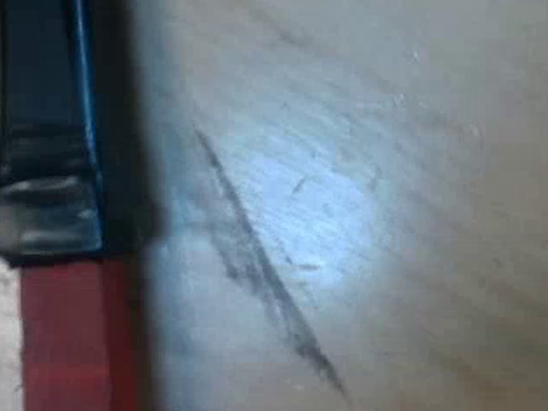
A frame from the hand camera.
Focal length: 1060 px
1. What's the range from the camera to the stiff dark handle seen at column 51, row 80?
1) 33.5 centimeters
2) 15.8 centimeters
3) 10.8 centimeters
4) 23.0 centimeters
4) 23.0 centimeters
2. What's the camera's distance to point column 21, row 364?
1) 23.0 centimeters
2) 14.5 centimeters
1) 23.0 centimeters
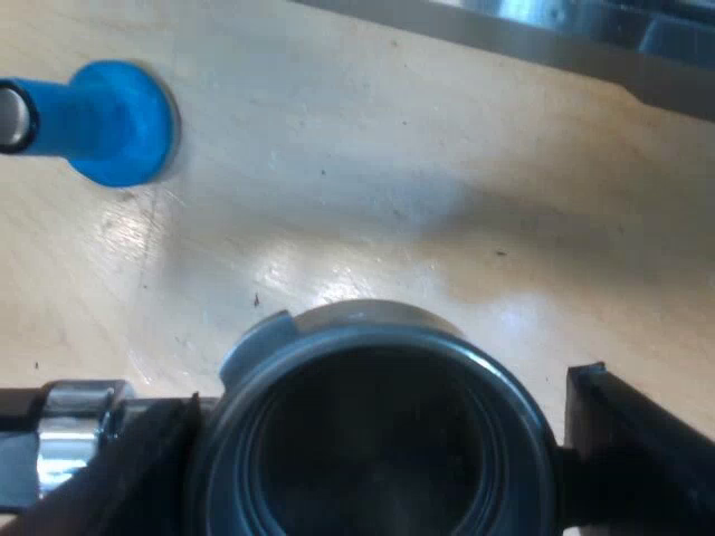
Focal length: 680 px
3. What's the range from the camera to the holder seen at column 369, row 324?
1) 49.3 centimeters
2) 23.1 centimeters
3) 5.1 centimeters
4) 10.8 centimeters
4) 10.8 centimeters
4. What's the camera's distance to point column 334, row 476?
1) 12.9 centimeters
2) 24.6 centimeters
1) 12.9 centimeters
